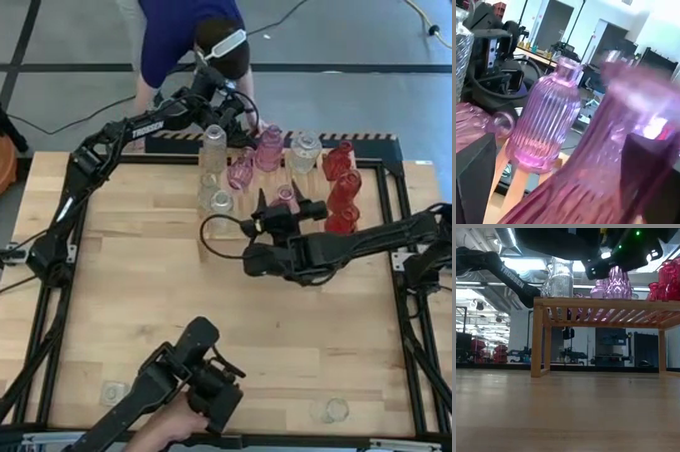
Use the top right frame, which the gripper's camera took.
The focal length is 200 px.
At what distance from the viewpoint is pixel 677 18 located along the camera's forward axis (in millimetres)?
4195

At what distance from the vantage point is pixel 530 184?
0.699 feet

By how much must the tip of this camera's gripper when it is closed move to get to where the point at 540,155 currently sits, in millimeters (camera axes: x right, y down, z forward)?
(-29, 31, 115)

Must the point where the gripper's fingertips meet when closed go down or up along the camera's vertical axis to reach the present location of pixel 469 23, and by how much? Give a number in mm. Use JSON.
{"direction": "up", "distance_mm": 163}

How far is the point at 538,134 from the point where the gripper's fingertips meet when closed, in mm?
112

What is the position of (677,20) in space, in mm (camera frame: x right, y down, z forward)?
(2138, -1792, 4200)

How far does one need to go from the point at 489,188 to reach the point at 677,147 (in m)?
0.081

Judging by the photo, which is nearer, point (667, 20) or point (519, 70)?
point (519, 70)

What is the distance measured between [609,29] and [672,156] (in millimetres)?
4744

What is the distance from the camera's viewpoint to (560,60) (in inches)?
8.45

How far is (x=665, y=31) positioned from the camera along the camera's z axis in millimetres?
4281

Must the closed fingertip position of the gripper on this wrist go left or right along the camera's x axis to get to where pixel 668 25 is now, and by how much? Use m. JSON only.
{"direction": "right", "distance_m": 1.988}

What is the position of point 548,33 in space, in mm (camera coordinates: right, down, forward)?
(-426, -1659, 4257)

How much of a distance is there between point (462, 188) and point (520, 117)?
0.156m

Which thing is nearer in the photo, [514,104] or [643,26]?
[514,104]

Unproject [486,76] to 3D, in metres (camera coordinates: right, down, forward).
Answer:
(-0.115, -0.050, 0.273)

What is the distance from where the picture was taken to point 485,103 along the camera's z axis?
10.27 inches

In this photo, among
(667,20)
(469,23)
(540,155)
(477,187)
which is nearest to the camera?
(477,187)

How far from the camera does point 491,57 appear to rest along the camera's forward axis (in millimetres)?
264

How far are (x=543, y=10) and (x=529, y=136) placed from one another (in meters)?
4.427

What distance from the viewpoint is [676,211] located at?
3.05 inches

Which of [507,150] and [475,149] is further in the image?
[507,150]

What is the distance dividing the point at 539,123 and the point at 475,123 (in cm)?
7.2

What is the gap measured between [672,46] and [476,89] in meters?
4.778

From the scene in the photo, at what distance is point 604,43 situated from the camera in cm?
448.1

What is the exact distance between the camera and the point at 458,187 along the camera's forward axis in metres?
0.067

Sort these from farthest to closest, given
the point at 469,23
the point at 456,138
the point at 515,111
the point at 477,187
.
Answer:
the point at 469,23, the point at 515,111, the point at 456,138, the point at 477,187
